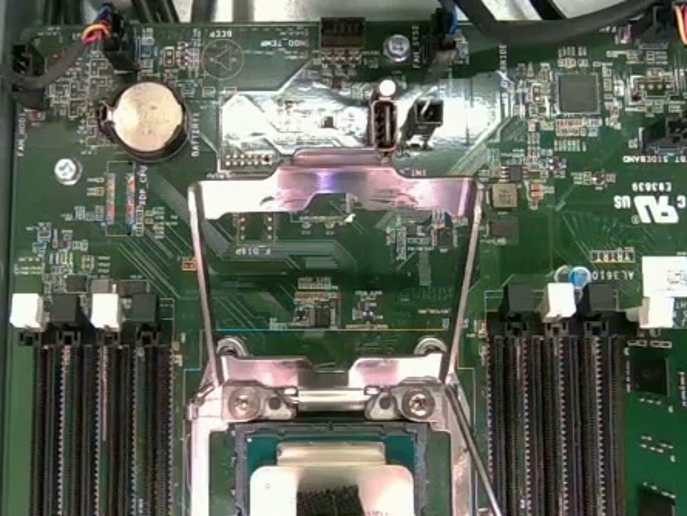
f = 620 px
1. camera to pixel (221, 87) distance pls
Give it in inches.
6.9 in
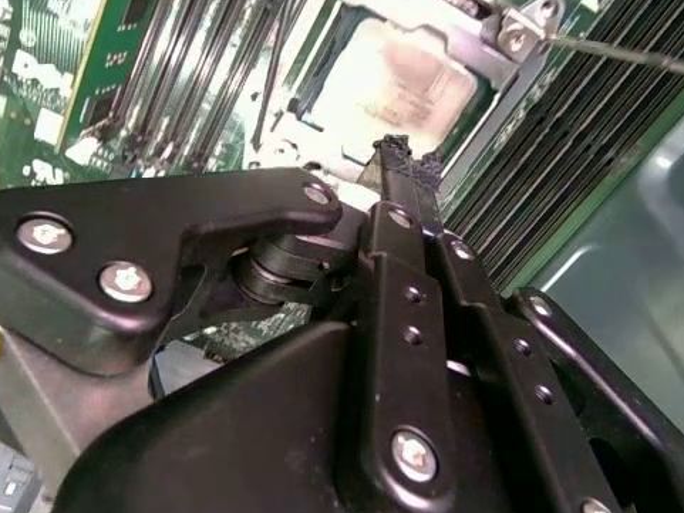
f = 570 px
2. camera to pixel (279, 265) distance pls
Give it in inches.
4.3 in
